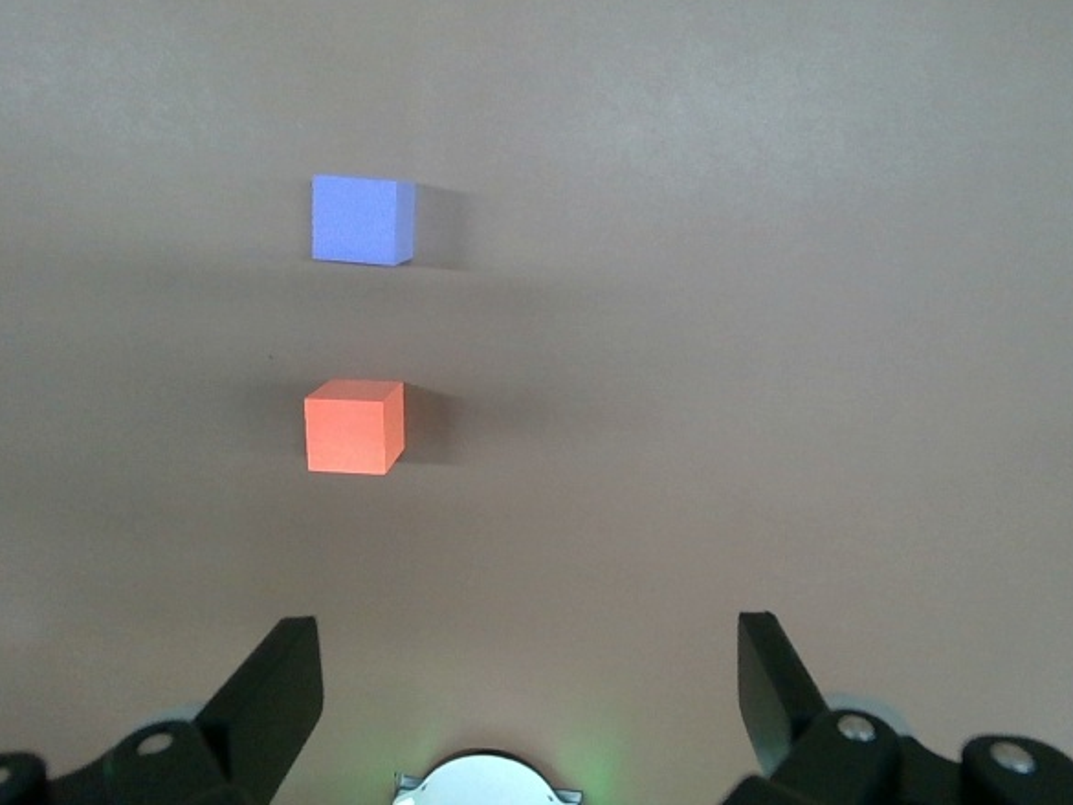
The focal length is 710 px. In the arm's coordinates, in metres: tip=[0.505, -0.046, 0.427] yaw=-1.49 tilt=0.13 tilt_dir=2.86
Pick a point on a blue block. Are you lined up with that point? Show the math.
Blue block: at (362, 217)
Spot straight below the gripper: (582, 317)
Error right in the picture: about -0.154 m
Error up in the picture: about 0.084 m
Picture right, in the arm's axes = (cos(yaw), sin(yaw)) = (cos(-1.49), sin(-1.49)) = (0.081, -0.997)
Picture up, in the arm's axes = (-sin(yaw), cos(yaw)) = (0.997, 0.081)
Move = error right * picture right + error up * picture up = -0.154 * (0.081, -0.997) + 0.084 * (0.997, 0.081) = (0.071, 0.160) m
New position = tip + move = (0.505, -0.046) + (0.071, 0.160) = (0.576, 0.114) m
Distance to move = sqrt(0.071^2 + 0.160^2) = 0.175 m
Lined up (within 0.02 m)? 0.175 >= 0.02, so no
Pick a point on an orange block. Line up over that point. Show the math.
Orange block: at (354, 419)
Spot straight below the gripper: (582, 317)
Error right in the picture: about -0.172 m
Error up in the picture: about -0.067 m
Picture right, in the arm's axes = (cos(yaw), sin(yaw)) = (cos(-1.49), sin(-1.49)) = (0.081, -0.997)
Picture up, in the arm's axes = (-sin(yaw), cos(yaw)) = (0.997, 0.081)
Move = error right * picture right + error up * picture up = -0.172 * (0.081, -0.997) + (-0.067) * (0.997, 0.081) = (-0.081, 0.166) m
New position = tip + move = (0.505, -0.046) + (-0.081, 0.166) = (0.424, 0.120) m
Distance to move = sqrt((-0.081)^2 + 0.166^2) = 0.185 m
Already lined up (within 0.02 m)? 0.185 >= 0.02, so no
